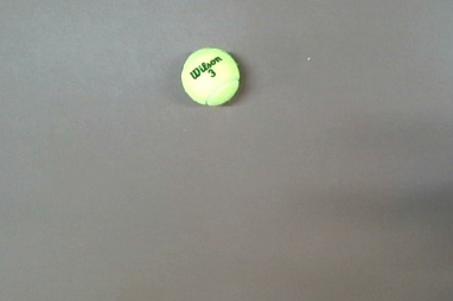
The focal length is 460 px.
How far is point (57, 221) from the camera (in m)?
0.627
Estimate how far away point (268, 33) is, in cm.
57.5
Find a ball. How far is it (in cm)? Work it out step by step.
Location: (210, 70)
Endpoints: (182, 77), (238, 77)
Span in the image = 238 − 182 = 56 px
True span ≈ 6.6 cm
Depth = focal length × true span / span in the image = 460 × 6.6 / 56 = 54.2 cm
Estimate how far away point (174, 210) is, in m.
0.621
